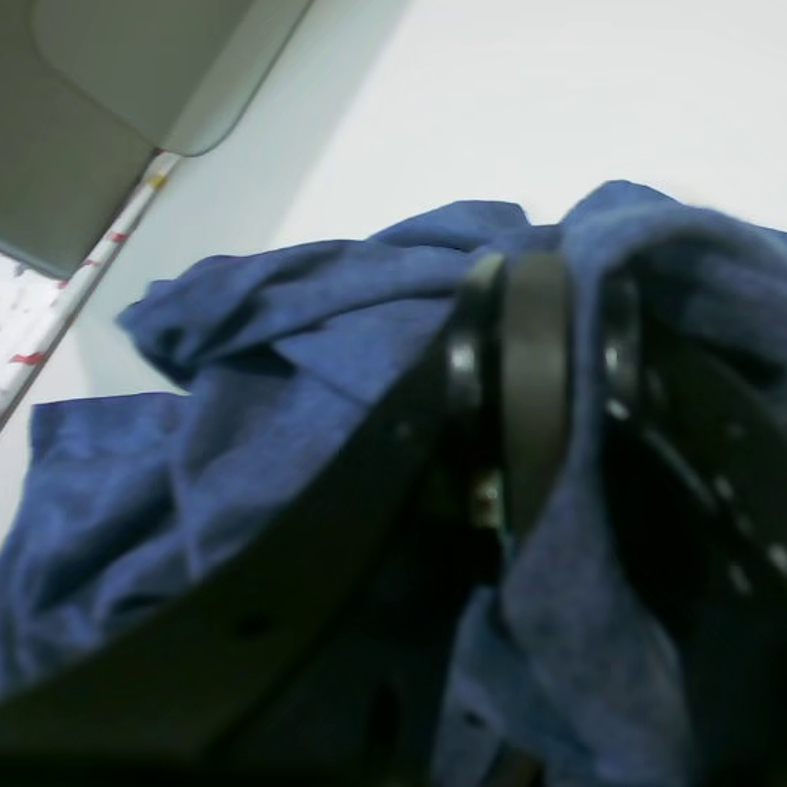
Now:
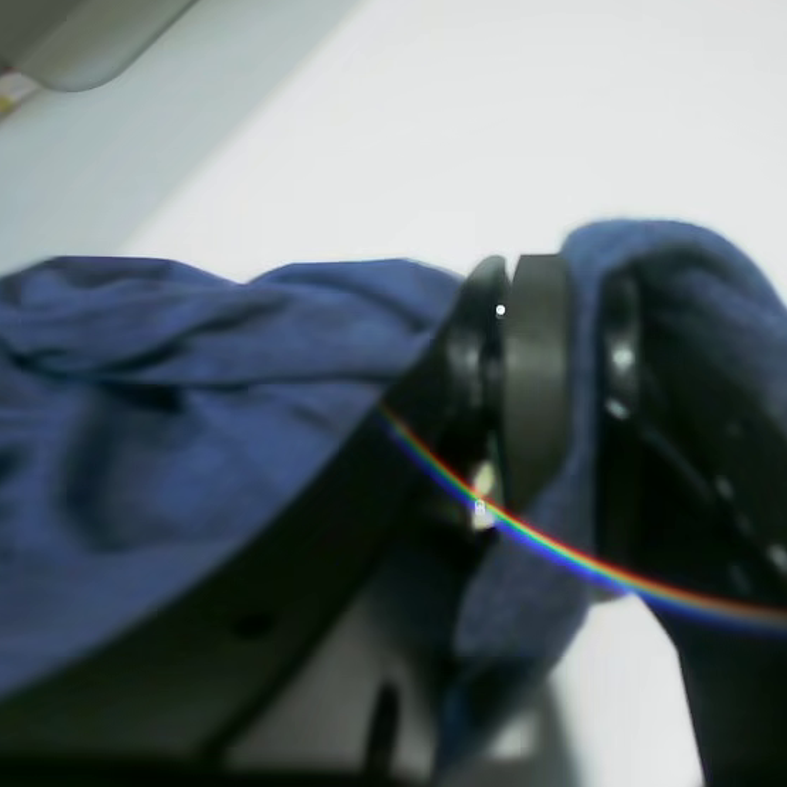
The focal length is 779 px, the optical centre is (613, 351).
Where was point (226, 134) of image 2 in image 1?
[320, 150]
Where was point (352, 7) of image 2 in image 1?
[407, 9]
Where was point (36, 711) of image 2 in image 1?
on the gripper
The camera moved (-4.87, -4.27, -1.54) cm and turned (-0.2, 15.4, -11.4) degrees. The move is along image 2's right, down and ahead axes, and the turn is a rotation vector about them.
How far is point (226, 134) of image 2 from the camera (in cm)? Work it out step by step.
In image 1: (320, 150)
Lens distortion: small
Without the rotation = (320, 150) rotated by (0.2, -15.4, 11.4) degrees = (105, 32)
Shift in x = 105 − 226 = -121 px
Pixels from centre = 105 − 613 = -508 px
Depth = (focal length × move right − pixels from centre × move ahead) / shift = (779 × (-4.87) − (-508) × (-1.54)) / (-121) = (-3793.73 − 782.32) / (-121) = -4576.05 / (-121) = 37.8 cm
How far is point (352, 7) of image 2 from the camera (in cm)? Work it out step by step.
In image 1: (407, 9)
Lens distortion: small
Without the rotation = (407, 9) rotated by (0.2, -15.4, 11.4) degrees = (245, -90)
Shift in x = 245 − 352 = -107 px
Pixels from centre = 245 − 613 = -368 px
Depth = (focal length × move right − pixels from centre × move ahead) / shift = (779 × (-4.87) − (-368) × (-1.54)) / (-107) = (-3793.73 − 566.72) / (-107) = -4360.45 / (-107) = 40.8 cm
